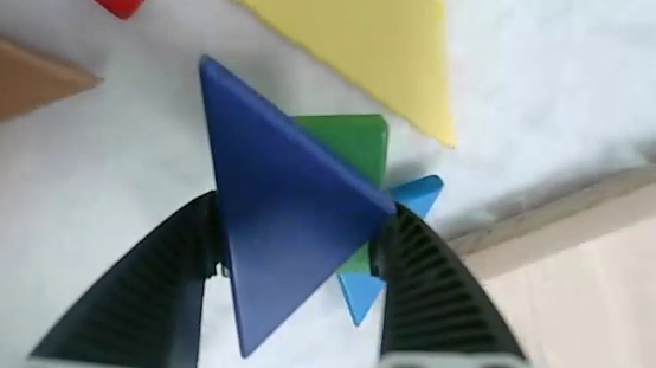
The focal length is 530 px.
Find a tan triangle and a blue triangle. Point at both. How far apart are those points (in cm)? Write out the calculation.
Tan triangle: pixel (14, 81), depth ~ 12.1 cm
Blue triangle: pixel (298, 211), depth ~ 11.7 cm
Offset in the image plane ~ 7.1 cm
Depth offset = 12.1 - 11.7 = 0.4 cm
Straight-line distance = sqrt(offset in the image plane**2 + depth offset**2) = sqrt(7.1**2 + 0.4**2) = 7.1 cm
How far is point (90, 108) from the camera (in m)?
0.134
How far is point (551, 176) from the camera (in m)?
0.152
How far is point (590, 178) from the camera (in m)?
0.153
